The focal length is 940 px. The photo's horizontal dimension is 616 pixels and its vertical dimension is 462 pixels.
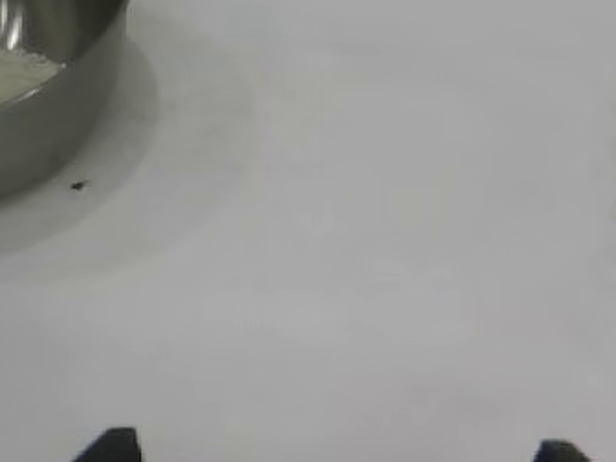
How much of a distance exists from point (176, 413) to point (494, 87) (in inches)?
9.03

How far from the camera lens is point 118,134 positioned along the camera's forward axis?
0.453 m

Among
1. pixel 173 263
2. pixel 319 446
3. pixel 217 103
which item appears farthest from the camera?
pixel 217 103

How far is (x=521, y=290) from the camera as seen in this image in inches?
15.32

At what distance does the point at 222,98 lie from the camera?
1.533 feet

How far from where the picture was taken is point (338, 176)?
0.432 m

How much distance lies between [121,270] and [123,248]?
0.012 m

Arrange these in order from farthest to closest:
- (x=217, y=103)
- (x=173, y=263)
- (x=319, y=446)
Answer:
(x=217, y=103) → (x=173, y=263) → (x=319, y=446)

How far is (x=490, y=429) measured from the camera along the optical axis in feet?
1.148

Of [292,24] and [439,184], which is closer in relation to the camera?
[439,184]

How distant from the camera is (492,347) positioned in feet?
1.221

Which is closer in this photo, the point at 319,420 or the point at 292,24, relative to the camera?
the point at 319,420

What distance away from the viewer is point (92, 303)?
1.279 ft

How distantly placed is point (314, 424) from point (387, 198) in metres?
0.117

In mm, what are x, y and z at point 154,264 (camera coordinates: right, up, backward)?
(-65, -14, -402)

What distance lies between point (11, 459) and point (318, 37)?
26.3cm

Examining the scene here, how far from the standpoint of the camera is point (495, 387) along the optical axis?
1.184 feet

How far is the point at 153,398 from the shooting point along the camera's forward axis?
36.2 cm

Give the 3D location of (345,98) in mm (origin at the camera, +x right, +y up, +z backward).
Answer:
(19, 66, -466)

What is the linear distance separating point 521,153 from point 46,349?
228 mm

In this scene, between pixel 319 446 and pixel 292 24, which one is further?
pixel 292 24

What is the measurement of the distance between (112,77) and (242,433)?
16.9 cm

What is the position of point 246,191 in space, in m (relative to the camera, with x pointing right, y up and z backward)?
(-0.028, 0.018, -0.428)
